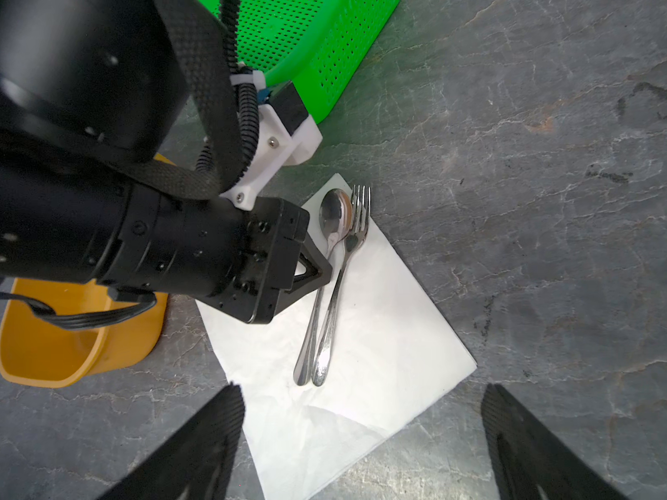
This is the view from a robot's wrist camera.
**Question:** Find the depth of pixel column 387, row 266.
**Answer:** Roughly 23.9 cm from the viewpoint.

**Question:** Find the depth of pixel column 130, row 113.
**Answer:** Roughly 9.6 cm from the viewpoint.

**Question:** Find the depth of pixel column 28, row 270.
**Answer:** Roughly 11.3 cm from the viewpoint.

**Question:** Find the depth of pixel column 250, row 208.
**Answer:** Roughly 16.8 cm from the viewpoint.

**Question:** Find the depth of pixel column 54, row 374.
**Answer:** Roughly 30.0 cm from the viewpoint.

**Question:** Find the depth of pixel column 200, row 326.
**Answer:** Roughly 31.1 cm from the viewpoint.

